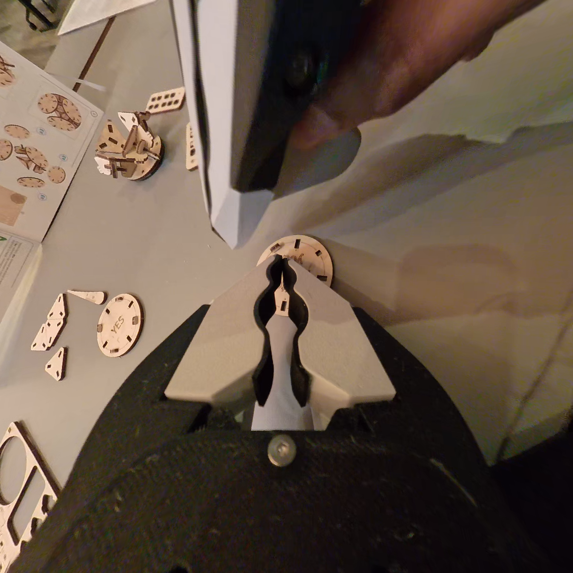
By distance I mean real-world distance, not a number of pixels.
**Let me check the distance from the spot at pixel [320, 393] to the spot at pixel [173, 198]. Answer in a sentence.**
A string stretched from the spot at pixel [320, 393] to the spot at pixel [173, 198] would measure 22 cm.

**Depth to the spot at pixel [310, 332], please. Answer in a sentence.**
Looking through the camera, the spot at pixel [310, 332] is about 8 cm away.

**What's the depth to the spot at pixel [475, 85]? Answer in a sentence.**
The distance between the camera and the spot at pixel [475, 85] comes out to 14 cm.

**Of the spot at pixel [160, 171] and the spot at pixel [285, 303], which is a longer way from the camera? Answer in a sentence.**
Between the spot at pixel [160, 171] and the spot at pixel [285, 303], the greater distance from the camera belongs to the spot at pixel [160, 171].

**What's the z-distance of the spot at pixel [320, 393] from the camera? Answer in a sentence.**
In this image, the depth of the spot at pixel [320, 393] is roughly 7 cm.

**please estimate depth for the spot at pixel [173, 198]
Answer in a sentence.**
Seen from the camera, the spot at pixel [173, 198] lies at a depth of 22 cm.

